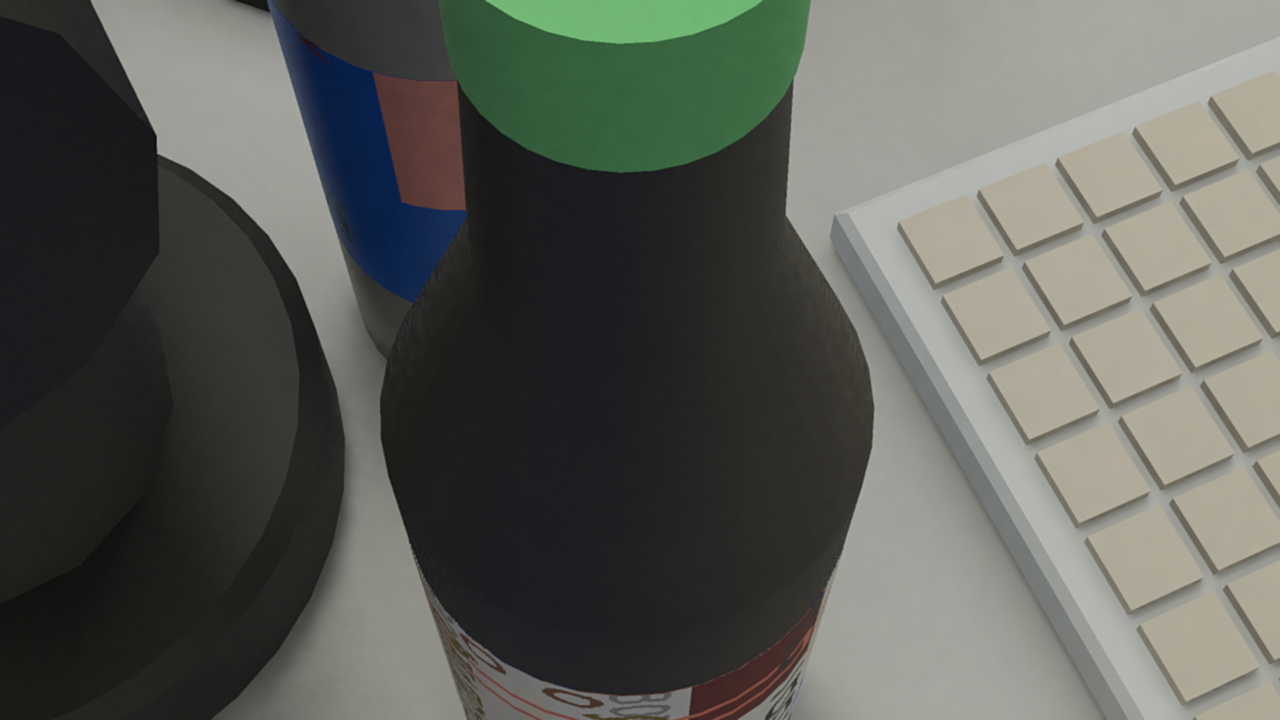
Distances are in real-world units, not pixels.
Question: Measure the point at (1058, 264) to the point at (1165, 564), straight line.
Answer: 6.6 cm.

Question: distance from camera to the point at (361, 211)?
Answer: 30.9 cm.

Question: How far away from the viewer does the point at (467, 308) sit?
Answer: 18.1 cm.

